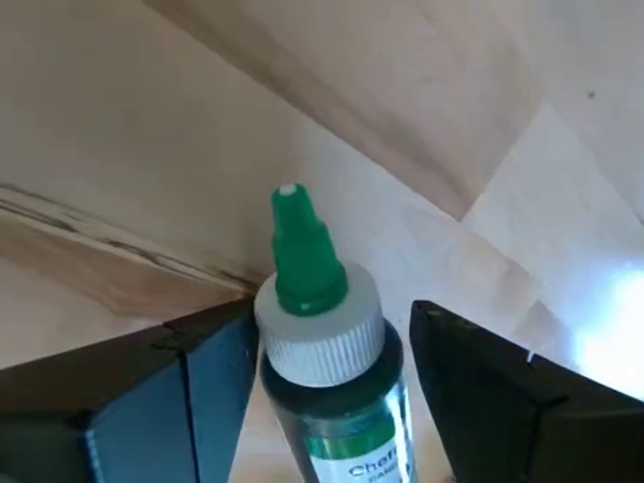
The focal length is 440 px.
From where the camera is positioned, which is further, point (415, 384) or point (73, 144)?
point (415, 384)

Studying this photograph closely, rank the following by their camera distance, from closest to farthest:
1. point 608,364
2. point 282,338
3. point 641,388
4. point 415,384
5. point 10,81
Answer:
point 10,81, point 282,338, point 415,384, point 608,364, point 641,388

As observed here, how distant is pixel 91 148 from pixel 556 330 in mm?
203

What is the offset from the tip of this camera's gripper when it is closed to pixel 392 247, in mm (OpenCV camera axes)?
(15, -17, 14)

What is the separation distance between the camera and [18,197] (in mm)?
71

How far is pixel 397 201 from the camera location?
117 mm

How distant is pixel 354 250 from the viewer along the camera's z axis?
0.117 meters

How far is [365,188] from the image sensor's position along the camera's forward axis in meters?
0.109

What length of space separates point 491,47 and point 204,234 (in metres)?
0.083

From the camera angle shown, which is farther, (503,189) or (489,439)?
(503,189)

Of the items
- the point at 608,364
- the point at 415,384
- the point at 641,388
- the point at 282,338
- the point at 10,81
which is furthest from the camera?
the point at 641,388

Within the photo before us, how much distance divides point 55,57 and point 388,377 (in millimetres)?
83

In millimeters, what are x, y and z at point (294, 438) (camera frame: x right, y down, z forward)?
(-6, 43, 95)

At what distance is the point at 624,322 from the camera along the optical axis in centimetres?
24.0

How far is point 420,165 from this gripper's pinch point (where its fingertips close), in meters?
0.044

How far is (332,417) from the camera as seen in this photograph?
86 mm

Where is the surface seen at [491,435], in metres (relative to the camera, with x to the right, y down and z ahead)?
(0.028, 0.032, 0.072)

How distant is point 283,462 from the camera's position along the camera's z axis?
0.473 ft

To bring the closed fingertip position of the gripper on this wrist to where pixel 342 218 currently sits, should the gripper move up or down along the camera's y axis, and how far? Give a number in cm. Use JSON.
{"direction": "up", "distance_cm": 2.5}

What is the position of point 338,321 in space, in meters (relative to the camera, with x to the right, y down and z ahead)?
(0.003, 0.015, 0.085)

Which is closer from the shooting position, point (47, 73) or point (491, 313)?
point (47, 73)

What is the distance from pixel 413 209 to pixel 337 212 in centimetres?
2.5

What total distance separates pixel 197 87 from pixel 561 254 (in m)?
0.153

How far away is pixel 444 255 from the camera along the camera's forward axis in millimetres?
137

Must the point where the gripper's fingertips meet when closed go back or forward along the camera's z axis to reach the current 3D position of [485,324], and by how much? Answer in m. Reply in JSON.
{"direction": "forward", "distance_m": 0.058}

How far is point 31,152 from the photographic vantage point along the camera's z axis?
6.9 centimetres
